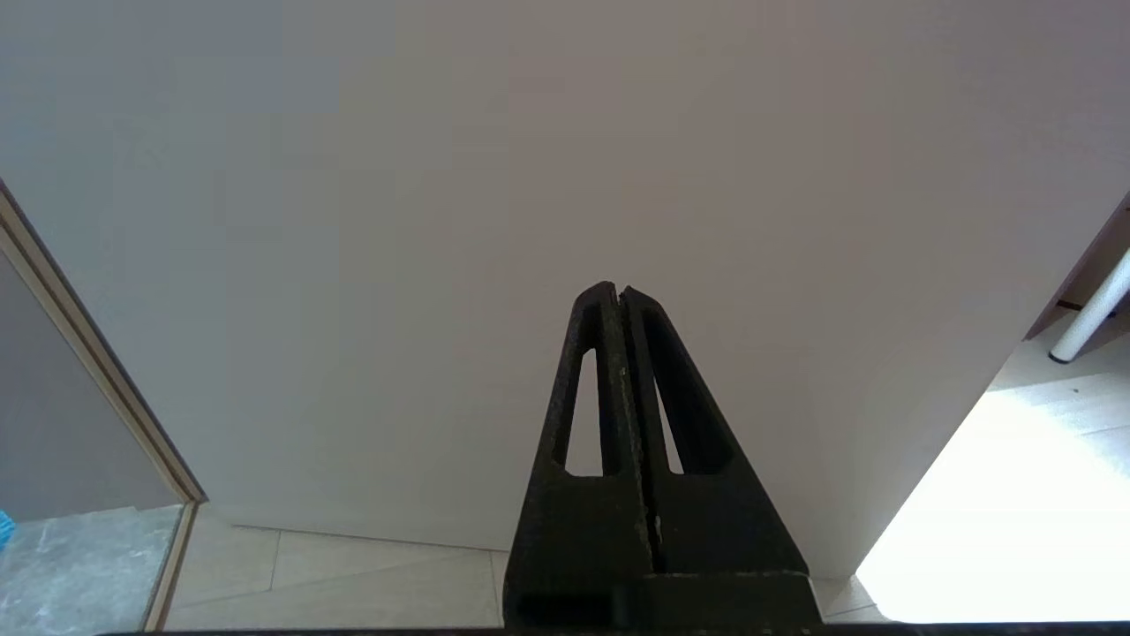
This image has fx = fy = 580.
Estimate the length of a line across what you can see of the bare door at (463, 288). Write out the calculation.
Physical size ≈ 91.1 cm
Opposite edges: (76, 288), (1057, 288)
Size in pixels = 1057 - 76 = 981 px
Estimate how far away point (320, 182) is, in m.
0.481
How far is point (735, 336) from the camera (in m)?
0.548
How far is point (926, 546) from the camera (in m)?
0.929
